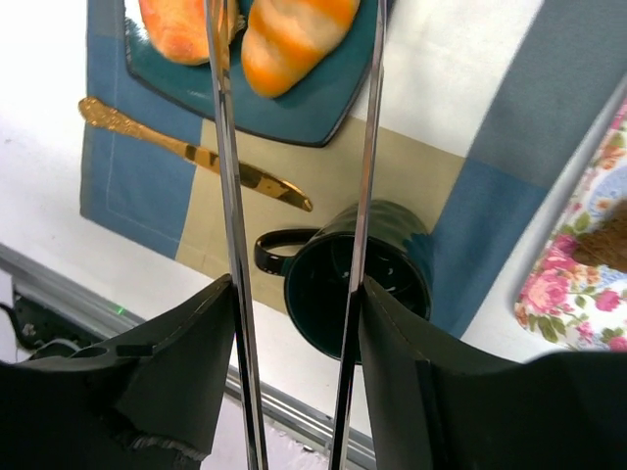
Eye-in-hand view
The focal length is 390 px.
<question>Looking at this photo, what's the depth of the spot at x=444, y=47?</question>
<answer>23.2 centimeters</answer>
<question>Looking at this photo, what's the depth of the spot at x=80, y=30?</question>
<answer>31.0 centimeters</answer>
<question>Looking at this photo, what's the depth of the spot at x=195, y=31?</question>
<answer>23.7 centimeters</answer>
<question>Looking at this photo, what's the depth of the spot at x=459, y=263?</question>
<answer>27.8 centimeters</answer>
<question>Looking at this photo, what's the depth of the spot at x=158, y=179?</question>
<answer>33.8 centimeters</answer>
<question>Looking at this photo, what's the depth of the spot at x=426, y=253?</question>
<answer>24.8 centimeters</answer>
